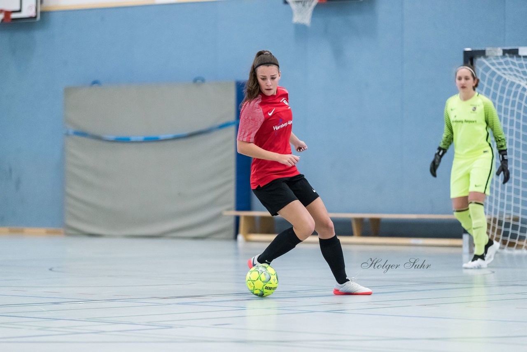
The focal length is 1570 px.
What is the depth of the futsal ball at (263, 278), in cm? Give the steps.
Edge pixels: (261, 263), (261, 297)
Physical size ≈ 20.8 cm
Size in the image = 297 - 263 = 34 px
Depth = focal length · physical size / size in the image = 1570 · 20.8 / 34 = 960.5 cm
